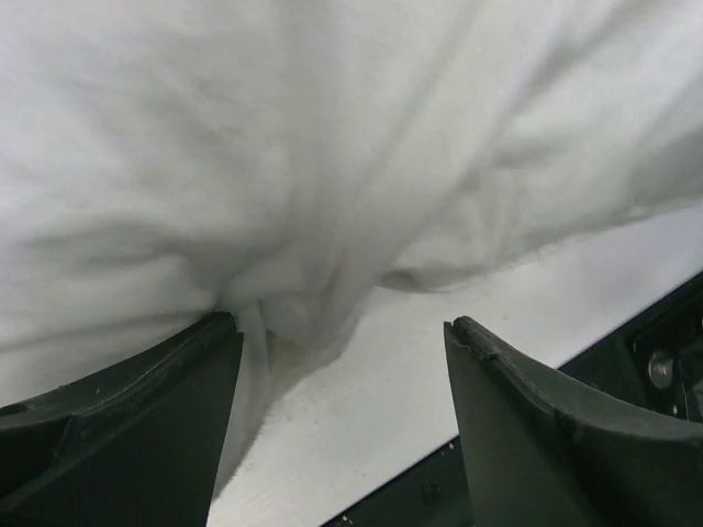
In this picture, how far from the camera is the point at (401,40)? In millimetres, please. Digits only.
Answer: 101
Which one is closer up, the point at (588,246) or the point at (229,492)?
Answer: point at (229,492)
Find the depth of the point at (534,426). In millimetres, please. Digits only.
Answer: 77
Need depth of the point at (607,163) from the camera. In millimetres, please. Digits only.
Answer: 140
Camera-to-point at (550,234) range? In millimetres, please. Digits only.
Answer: 156
